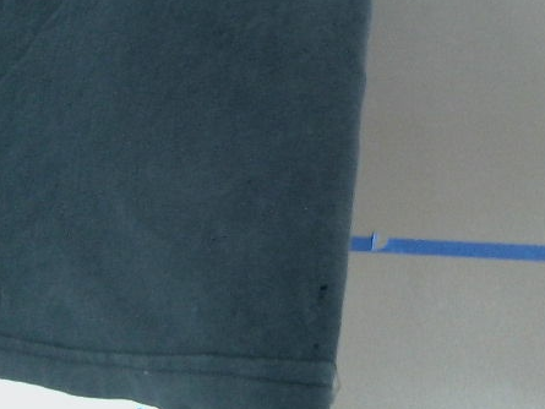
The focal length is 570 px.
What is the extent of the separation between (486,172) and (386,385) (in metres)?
0.15

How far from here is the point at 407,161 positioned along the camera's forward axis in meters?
0.37

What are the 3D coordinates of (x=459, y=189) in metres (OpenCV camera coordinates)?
(0.119, -0.010, 0.362)

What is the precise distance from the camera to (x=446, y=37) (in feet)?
1.18

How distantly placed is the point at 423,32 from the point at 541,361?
220 millimetres

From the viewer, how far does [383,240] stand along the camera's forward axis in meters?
0.37

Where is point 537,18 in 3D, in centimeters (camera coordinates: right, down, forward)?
(16.7, -11.7, 35.1)

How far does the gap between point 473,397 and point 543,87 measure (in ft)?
0.66

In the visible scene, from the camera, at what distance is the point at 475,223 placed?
361mm

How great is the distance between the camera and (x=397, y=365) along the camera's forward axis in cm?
37.2

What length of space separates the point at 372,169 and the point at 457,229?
0.214ft

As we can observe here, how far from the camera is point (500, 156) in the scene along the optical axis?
1.171 ft

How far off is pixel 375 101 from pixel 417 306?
136 mm

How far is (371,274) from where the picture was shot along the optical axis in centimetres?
37.2

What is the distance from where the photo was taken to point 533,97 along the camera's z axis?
1.157 feet

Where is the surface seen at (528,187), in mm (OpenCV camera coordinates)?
(160, -10, 355)

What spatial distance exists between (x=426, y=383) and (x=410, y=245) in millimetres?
88

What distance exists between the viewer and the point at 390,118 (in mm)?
368
